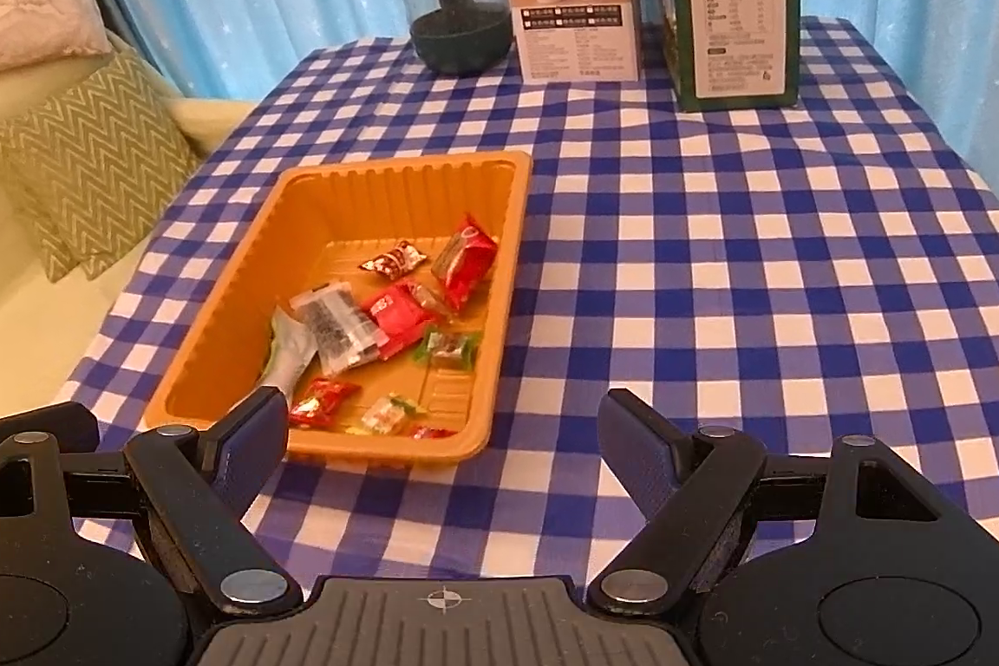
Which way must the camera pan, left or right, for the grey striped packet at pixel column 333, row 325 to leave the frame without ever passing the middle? right
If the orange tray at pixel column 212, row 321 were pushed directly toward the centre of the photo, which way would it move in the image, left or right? right
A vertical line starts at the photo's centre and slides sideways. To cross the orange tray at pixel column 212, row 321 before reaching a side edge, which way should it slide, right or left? left
